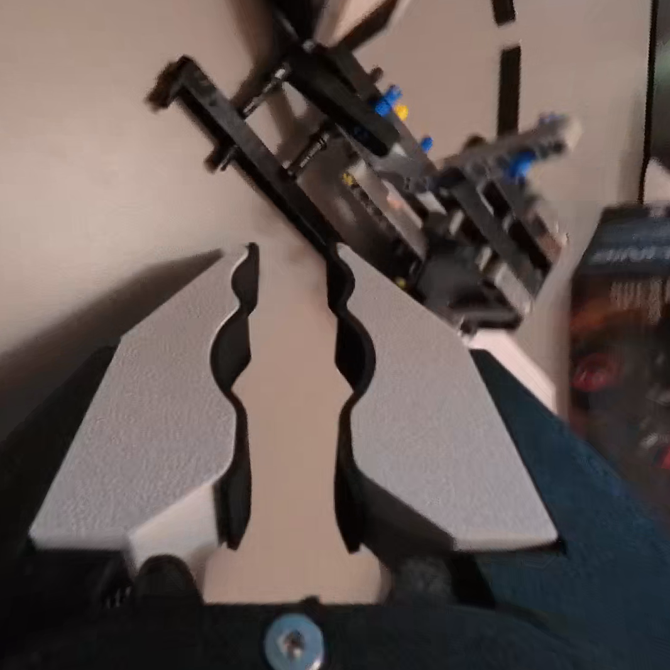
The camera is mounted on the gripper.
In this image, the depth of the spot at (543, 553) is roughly 67 mm.
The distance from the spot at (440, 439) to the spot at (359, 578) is 156 mm.
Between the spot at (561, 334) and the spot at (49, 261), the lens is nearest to the spot at (49, 261).
